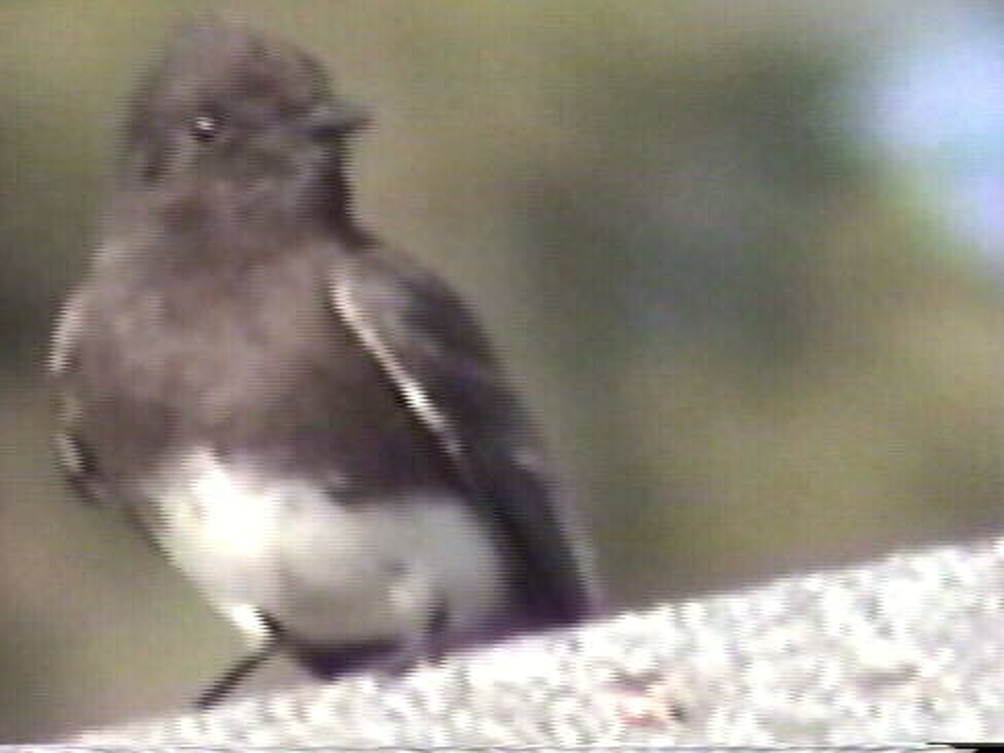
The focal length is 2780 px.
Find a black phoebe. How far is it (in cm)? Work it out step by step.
Location: (299, 383)
Endpoints: (145, 81), (435, 655)
Apparent span = sqrt((435 - 145)^2 + (655 - 81)^2) = 643 px
True span: about 9.6 cm
Depth = focal length * true span / apparent span = 2780 * 9.6 / 643 = 41.5 cm
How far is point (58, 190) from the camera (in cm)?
42.7
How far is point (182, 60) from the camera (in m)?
0.426
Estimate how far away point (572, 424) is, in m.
0.421
